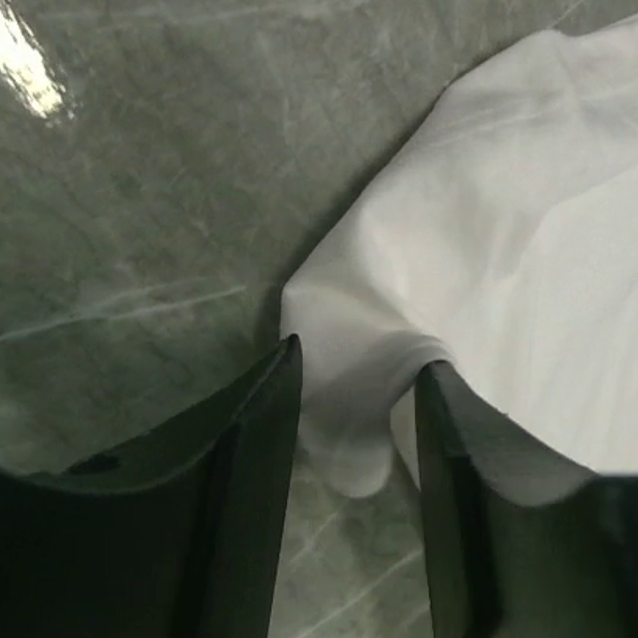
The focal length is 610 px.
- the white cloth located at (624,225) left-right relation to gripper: right
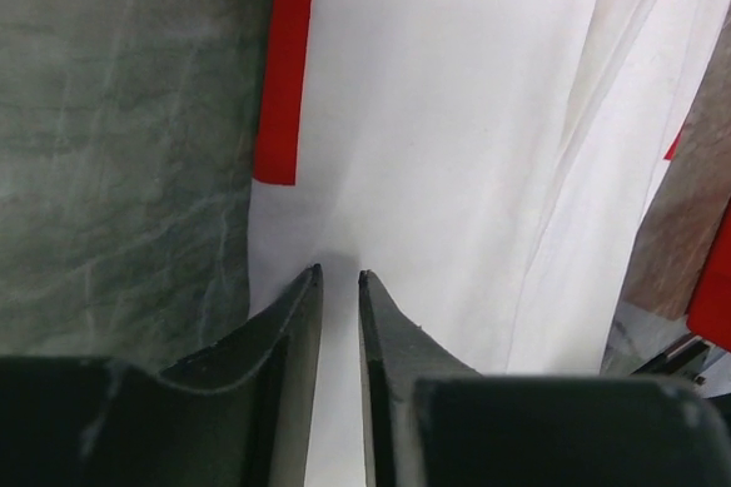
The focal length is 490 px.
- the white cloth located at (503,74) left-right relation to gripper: right
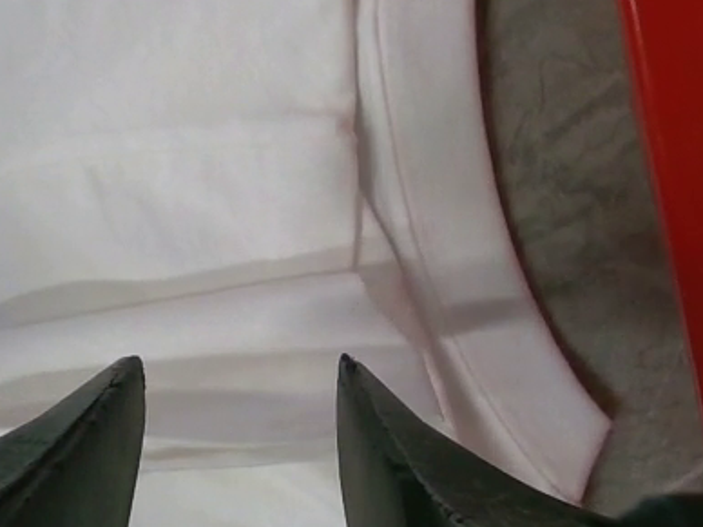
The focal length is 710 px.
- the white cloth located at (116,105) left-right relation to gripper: left
